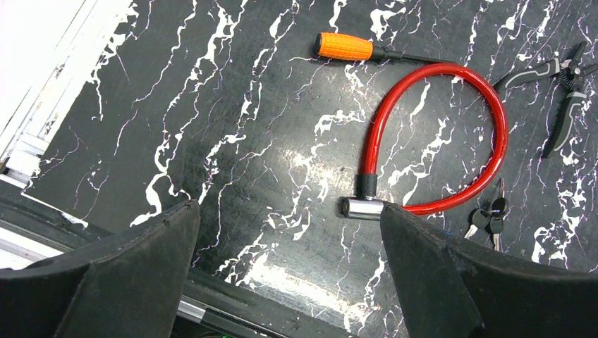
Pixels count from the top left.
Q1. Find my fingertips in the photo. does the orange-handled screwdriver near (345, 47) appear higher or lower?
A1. higher

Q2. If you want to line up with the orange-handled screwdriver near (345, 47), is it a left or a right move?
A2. right

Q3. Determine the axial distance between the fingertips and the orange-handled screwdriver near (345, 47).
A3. 9.5 in

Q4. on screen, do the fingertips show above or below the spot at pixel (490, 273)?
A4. above

